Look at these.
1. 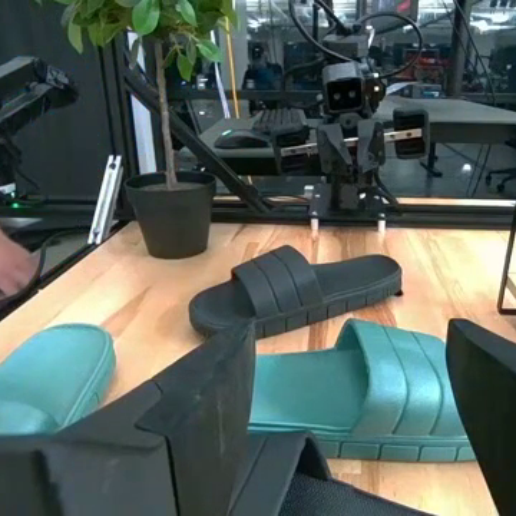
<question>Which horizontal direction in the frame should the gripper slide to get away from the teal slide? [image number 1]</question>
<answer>left</answer>
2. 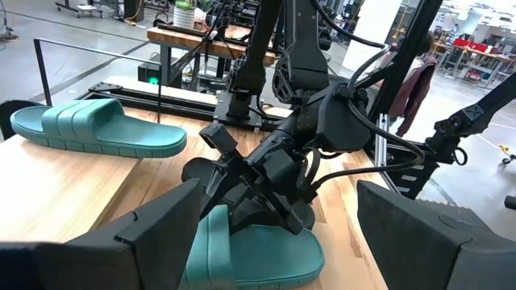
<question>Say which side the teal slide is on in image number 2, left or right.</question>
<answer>left</answer>
